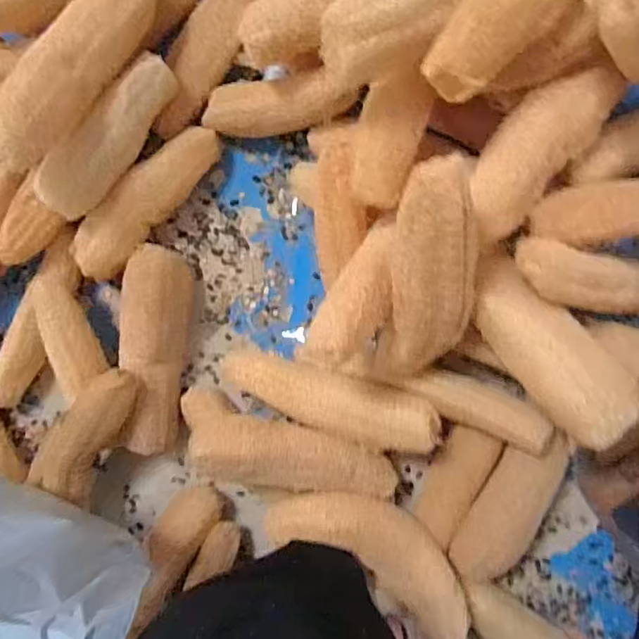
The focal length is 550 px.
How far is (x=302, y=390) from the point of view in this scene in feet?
2.061

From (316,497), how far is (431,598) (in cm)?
16.7

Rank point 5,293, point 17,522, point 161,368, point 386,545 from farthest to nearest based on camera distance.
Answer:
point 5,293, point 161,368, point 386,545, point 17,522

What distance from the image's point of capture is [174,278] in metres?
0.668

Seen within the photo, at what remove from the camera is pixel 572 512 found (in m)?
0.676

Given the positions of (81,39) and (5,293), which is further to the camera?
(5,293)

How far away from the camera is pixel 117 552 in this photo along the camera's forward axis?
0.572 m

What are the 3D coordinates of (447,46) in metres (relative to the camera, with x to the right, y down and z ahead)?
(0.105, -0.225, 0.449)

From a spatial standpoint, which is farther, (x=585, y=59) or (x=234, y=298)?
(x=234, y=298)

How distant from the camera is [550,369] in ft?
1.648

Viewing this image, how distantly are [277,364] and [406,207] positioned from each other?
0.271 m

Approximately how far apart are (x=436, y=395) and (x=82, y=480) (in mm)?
445

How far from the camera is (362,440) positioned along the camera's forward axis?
0.612 meters

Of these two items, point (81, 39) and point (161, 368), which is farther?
point (161, 368)

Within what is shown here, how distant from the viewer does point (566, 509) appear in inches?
26.82

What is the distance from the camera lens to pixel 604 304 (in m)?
0.549

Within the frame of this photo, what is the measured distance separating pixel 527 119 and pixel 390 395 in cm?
31.4

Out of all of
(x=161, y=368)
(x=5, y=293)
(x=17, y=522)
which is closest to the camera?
(x=17, y=522)

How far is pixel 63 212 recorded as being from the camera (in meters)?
0.633

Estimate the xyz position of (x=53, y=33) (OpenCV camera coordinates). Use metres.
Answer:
(-0.266, -0.286, 0.546)

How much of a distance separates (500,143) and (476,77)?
0.084m

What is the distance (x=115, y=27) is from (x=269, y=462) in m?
0.501

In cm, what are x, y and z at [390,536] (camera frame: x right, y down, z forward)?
(7.9, 24.1, 60.6)
